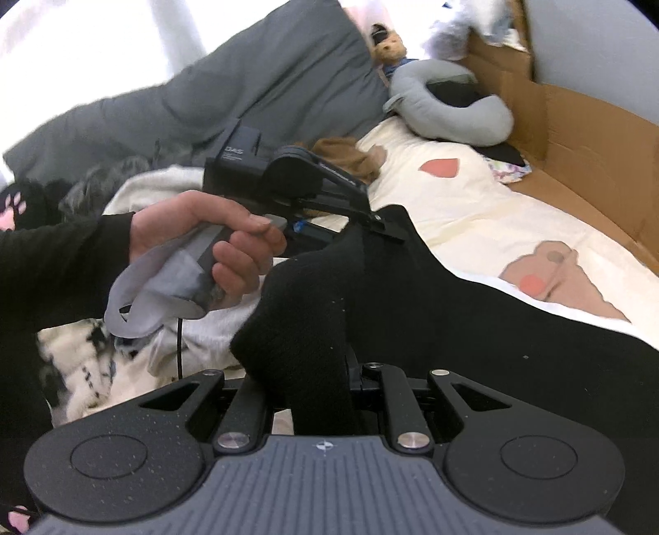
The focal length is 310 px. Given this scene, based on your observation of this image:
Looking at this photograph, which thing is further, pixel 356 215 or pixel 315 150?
pixel 315 150

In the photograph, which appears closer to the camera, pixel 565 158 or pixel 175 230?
pixel 175 230

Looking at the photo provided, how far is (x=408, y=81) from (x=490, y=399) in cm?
68.4

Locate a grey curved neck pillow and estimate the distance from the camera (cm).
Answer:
(448, 115), 51.7 cm

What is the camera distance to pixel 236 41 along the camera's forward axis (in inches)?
21.40

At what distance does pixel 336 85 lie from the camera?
1.979ft

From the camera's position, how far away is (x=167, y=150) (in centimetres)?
57.7

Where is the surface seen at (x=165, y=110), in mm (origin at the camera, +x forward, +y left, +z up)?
(563, 380, 396)

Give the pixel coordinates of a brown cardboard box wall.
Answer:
(577, 136)

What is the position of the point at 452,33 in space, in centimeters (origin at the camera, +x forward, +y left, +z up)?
(49.6, -28.6, 57.5)

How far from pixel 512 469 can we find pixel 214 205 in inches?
9.38

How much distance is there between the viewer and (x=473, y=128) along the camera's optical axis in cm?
51.3

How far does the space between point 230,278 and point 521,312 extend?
0.302 m

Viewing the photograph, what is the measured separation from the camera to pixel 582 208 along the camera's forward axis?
0.437 metres

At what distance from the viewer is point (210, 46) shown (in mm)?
564

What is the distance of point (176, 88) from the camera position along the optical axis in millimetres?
550

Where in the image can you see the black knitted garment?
(412, 312)

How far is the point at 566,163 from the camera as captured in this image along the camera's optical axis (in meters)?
0.466

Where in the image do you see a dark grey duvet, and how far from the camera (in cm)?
(255, 82), 57.7 cm

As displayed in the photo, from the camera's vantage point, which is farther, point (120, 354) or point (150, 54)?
point (150, 54)

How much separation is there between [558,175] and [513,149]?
0.393 ft
